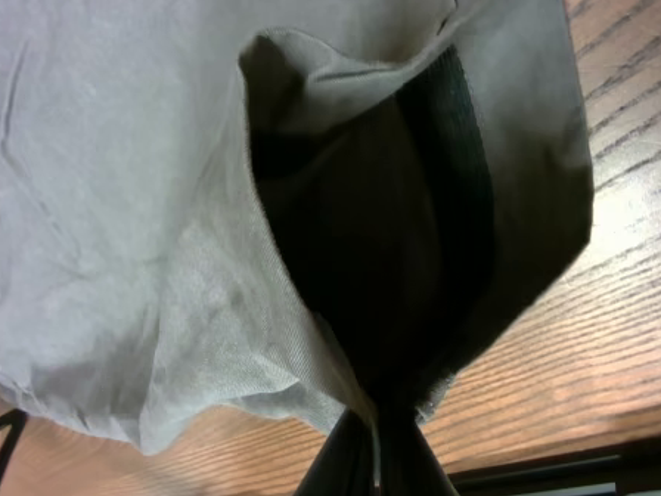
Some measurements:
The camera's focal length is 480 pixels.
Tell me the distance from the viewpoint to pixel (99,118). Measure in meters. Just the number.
0.220
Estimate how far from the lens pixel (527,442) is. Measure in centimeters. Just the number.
24.2
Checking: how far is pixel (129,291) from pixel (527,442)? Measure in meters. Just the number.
0.240
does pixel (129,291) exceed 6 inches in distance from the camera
yes
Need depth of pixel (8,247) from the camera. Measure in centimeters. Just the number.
31.5
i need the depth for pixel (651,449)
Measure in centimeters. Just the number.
19.2
